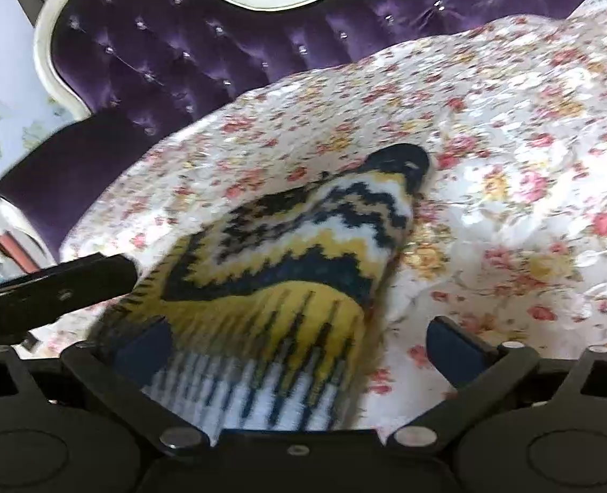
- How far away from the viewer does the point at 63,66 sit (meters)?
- 0.71 meters
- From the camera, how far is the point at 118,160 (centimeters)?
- 76 centimeters
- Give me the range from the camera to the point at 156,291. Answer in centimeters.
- 28 centimeters
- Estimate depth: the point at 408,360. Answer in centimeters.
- 19 centimeters
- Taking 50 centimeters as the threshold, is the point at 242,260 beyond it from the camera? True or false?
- False
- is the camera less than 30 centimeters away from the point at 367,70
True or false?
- False
